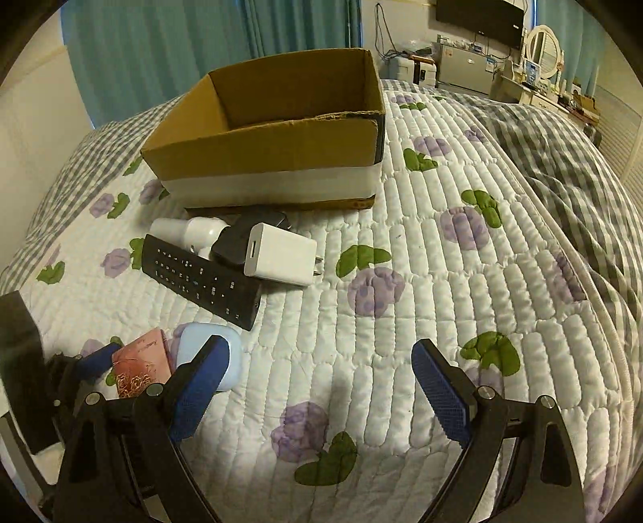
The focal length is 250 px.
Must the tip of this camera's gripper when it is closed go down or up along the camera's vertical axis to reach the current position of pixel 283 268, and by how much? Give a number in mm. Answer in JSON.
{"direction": "up", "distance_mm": 38}

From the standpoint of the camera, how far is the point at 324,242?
22.9cm

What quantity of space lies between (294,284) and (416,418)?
13.9cm

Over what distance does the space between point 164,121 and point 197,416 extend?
10.47 inches

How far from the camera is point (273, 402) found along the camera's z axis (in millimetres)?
152

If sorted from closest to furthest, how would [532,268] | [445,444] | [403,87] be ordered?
[445,444] < [532,268] < [403,87]

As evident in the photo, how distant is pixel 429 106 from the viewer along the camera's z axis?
0.301 metres

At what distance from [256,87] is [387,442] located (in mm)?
405

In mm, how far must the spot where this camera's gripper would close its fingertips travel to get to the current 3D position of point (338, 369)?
47

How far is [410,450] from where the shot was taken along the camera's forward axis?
106 millimetres

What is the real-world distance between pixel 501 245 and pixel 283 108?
32.4 centimetres

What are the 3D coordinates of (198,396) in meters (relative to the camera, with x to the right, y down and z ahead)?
(-0.046, 0.047, 0.076)

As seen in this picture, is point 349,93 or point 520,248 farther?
point 349,93

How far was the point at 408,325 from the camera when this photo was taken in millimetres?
163

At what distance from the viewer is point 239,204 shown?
23.0cm

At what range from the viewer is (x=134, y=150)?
0.969 ft

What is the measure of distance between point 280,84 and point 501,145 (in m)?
0.298

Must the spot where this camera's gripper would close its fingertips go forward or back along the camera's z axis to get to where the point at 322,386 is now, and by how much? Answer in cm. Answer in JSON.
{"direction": "forward", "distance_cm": 2.8}

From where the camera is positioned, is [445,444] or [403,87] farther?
[403,87]

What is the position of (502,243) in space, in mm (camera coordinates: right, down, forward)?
(145, -22, 159)

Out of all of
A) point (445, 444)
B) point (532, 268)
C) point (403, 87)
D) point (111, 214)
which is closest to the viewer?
point (445, 444)

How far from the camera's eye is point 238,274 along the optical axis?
18.3 centimetres

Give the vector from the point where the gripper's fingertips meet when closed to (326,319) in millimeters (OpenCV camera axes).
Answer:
(3, 0, 56)

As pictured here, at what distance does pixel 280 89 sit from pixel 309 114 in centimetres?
6.0

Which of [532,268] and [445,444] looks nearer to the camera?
[445,444]

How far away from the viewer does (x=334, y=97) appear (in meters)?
0.282

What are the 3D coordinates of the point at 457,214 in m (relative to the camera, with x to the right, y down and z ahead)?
(0.121, -0.050, 0.193)
